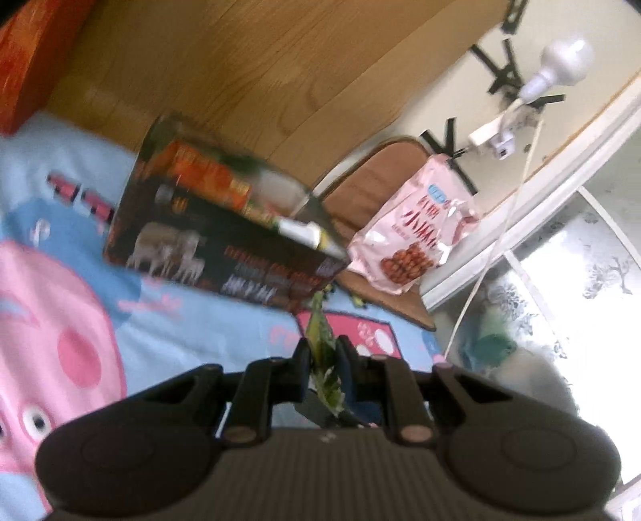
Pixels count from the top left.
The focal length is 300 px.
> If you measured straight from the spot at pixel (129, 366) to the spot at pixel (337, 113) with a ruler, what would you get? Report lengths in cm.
37.1 centimetres
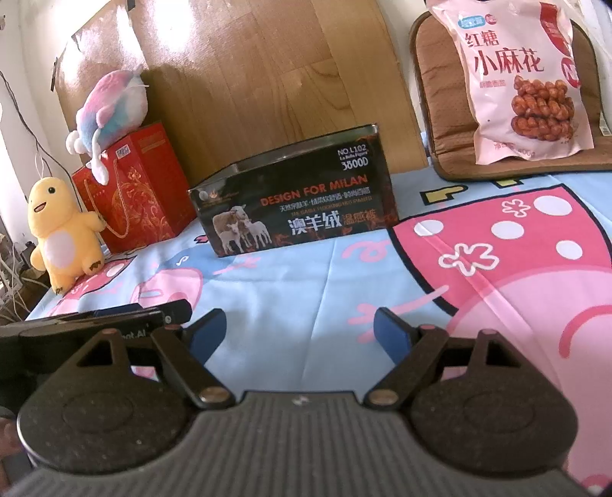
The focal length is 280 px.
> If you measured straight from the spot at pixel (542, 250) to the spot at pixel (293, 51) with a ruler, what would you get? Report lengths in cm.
40.3 centimetres
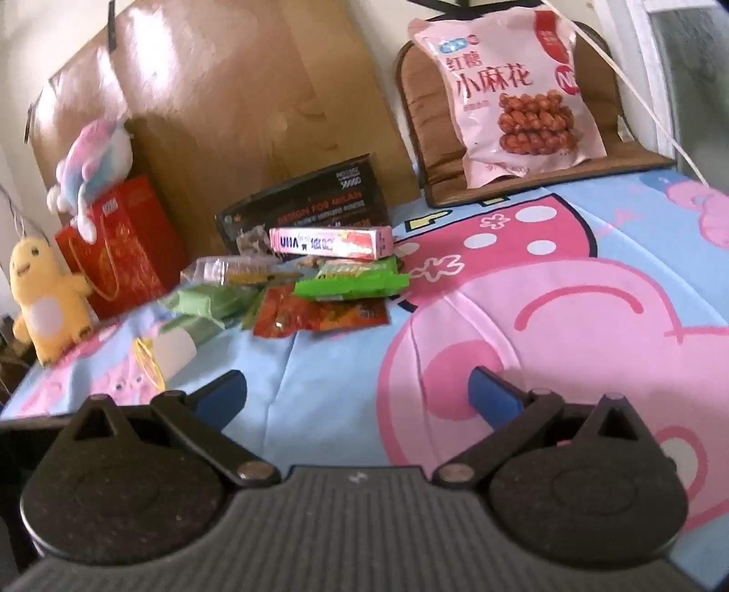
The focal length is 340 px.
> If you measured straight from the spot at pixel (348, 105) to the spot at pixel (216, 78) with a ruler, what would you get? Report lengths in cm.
21.8 centimetres
